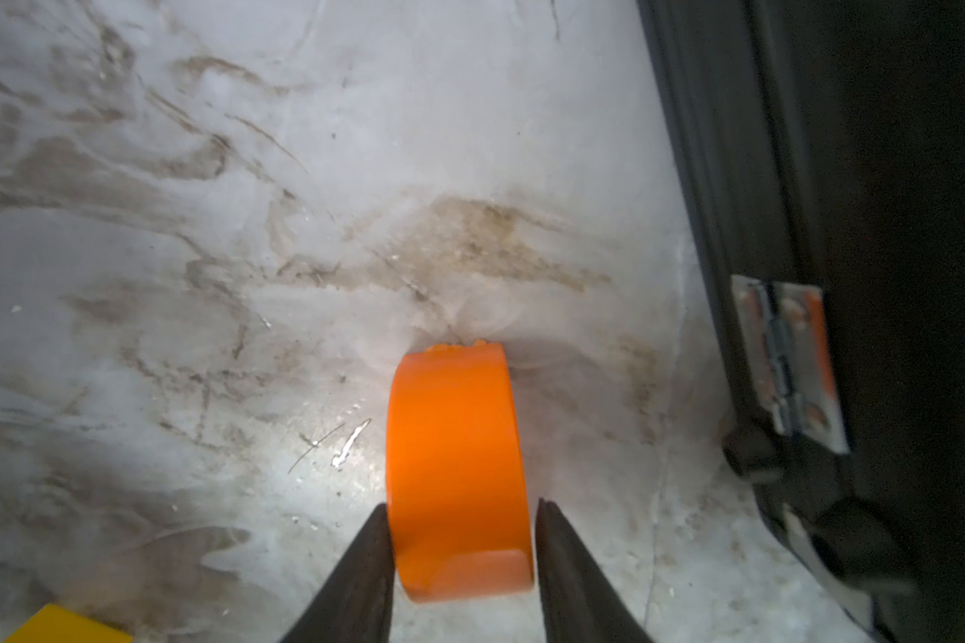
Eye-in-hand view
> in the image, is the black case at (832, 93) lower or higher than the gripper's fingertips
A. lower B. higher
B. higher
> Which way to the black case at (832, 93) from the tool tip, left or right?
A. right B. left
A. right
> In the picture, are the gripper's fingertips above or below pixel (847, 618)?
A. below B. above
B. above
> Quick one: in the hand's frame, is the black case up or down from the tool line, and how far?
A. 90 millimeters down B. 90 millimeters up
B. 90 millimeters up
